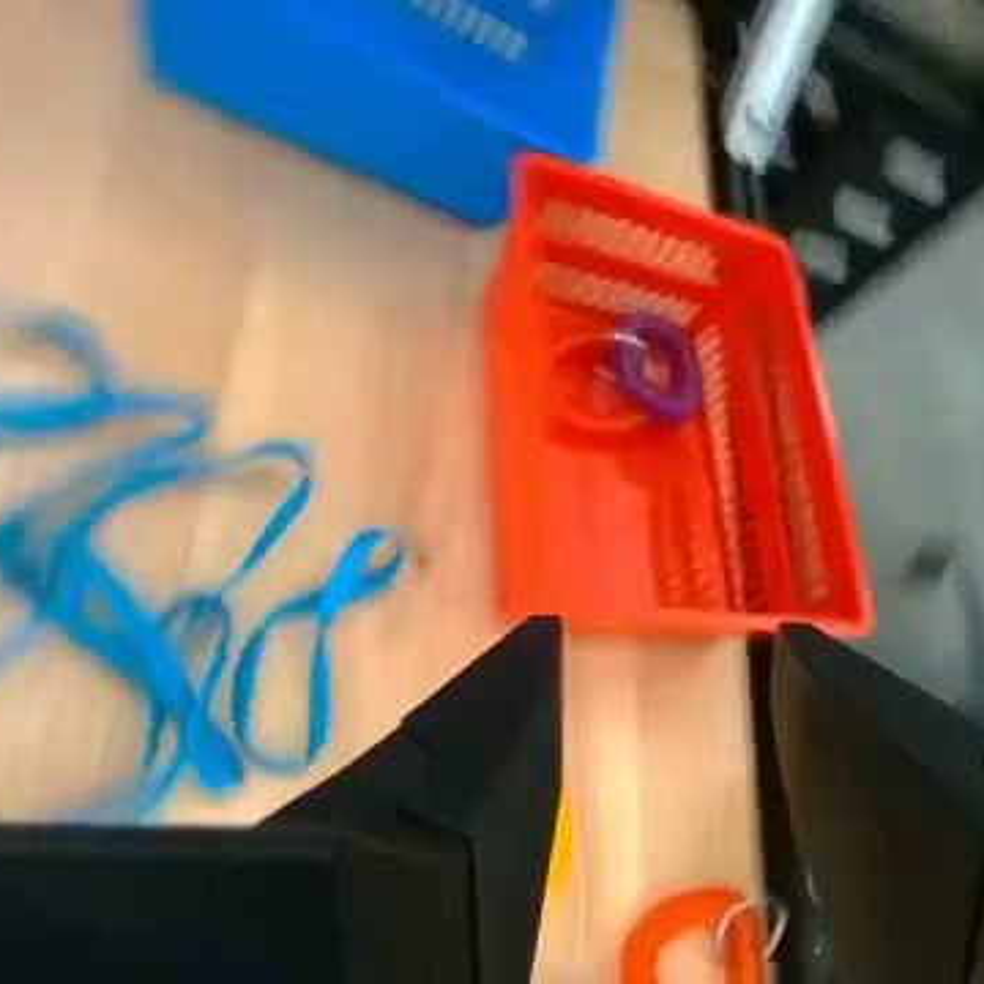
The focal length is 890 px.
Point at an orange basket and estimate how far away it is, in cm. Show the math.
Pixel: (676, 523)
Endpoints: (490, 394), (824, 394)
Apparent span = 824 - 490 = 334 px
Real span ≈ 11.3 cm
Depth = focal length · real span / apparent span = 890 · 11.3 / 334 = 30.1 cm
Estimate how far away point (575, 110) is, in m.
0.322
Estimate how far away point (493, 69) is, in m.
0.367
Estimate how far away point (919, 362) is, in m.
1.969
